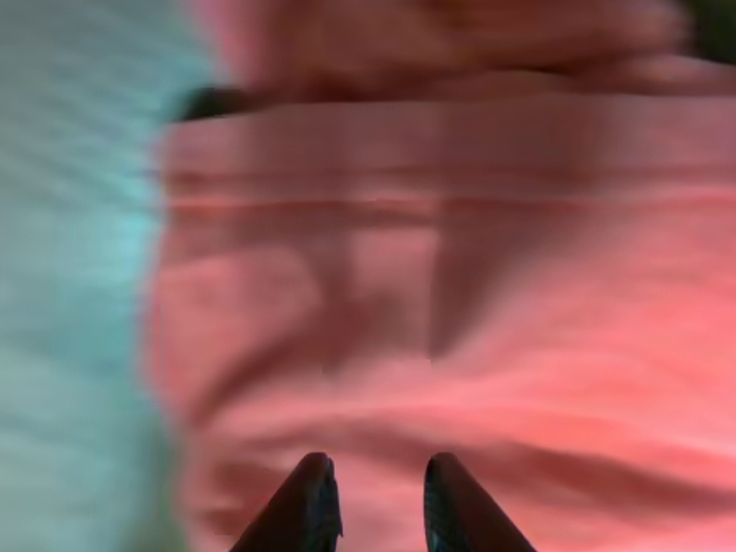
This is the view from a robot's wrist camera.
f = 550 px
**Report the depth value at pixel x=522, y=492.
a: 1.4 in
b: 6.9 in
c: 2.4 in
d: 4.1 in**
b

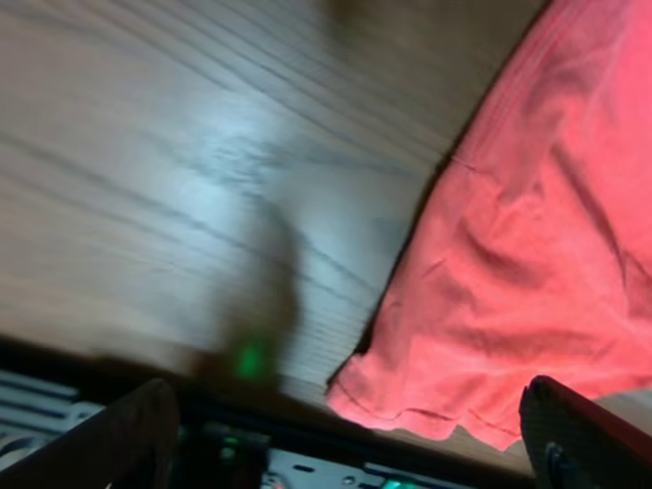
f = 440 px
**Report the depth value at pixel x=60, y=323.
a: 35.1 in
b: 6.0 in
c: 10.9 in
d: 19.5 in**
c

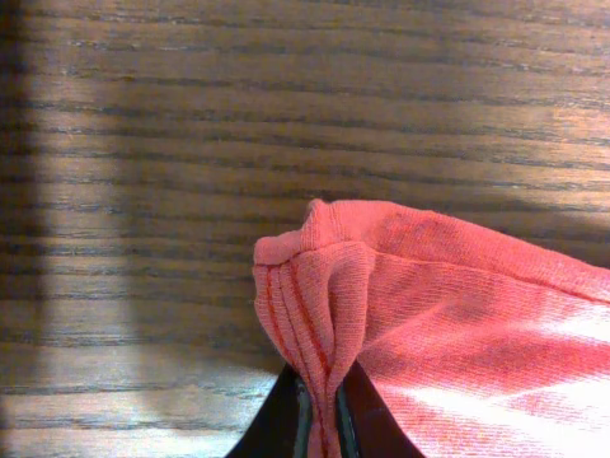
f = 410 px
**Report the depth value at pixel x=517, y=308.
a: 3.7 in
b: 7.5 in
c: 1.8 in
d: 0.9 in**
a

